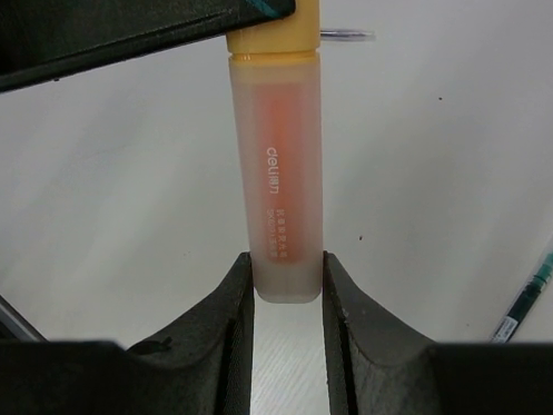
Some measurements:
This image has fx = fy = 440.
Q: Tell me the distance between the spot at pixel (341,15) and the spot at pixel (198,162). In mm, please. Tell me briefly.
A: I get 201mm.
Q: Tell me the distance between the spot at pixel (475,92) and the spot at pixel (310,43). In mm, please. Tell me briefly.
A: I get 294mm.
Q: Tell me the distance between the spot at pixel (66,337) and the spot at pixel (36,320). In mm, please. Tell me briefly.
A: I get 38mm.
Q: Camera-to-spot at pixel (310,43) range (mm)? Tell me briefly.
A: Close to 104mm.
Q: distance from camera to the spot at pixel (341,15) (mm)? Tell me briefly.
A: The spot at pixel (341,15) sits about 421mm away.
